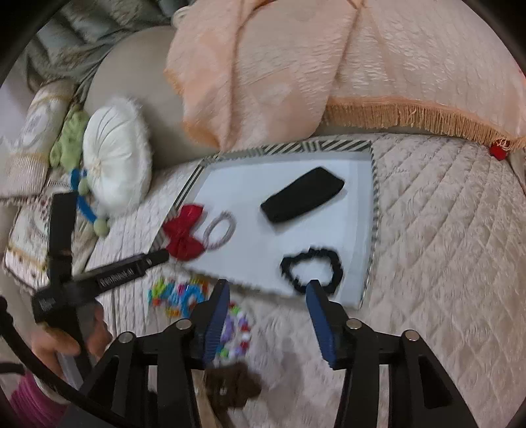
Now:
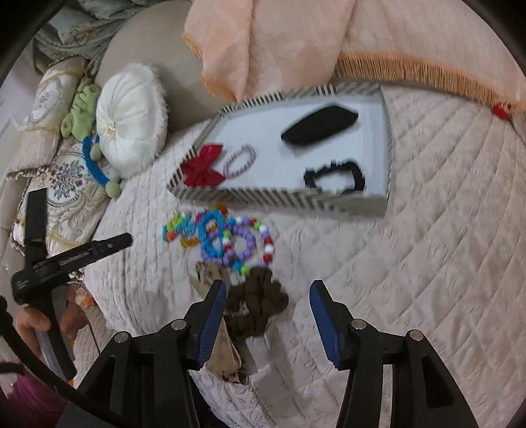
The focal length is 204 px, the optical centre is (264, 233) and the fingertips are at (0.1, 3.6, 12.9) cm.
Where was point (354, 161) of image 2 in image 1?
[333, 249]
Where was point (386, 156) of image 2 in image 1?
[369, 237]
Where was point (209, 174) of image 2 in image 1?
[189, 242]
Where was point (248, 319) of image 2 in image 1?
[227, 399]
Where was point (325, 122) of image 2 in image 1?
[308, 193]
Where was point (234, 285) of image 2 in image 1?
[215, 368]
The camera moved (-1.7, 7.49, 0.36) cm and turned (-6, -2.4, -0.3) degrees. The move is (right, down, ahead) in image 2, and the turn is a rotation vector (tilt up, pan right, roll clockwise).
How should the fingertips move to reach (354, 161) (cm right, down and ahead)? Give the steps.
In image 1: (333, 249)
Lens distortion: too large to triangulate
Depth by eye ≈ 20.0 cm
Right of the camera ≈ 9.9 cm
Down from the camera ≈ -8.1 cm
Offset = (right, down, depth) - fingertips = (9.9, -8.1, 20.0) - (0.1, 3.6, 12.9) = (9.8, -11.7, 7.1) cm
Between the fingers? no
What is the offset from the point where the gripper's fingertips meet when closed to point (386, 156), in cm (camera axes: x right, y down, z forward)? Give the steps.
In image 1: (369, 237)
Lens distortion: too large to triangulate
Depth by eye ≈ 19.0 cm
Right of the camera ≈ 14.0 cm
Down from the camera ≈ -8.8 cm
Offset = (right, down, depth) - fingertips = (14.0, -8.8, 19.0) - (0.1, 3.6, 12.9) = (13.9, -12.4, 6.1) cm
Between the fingers? no
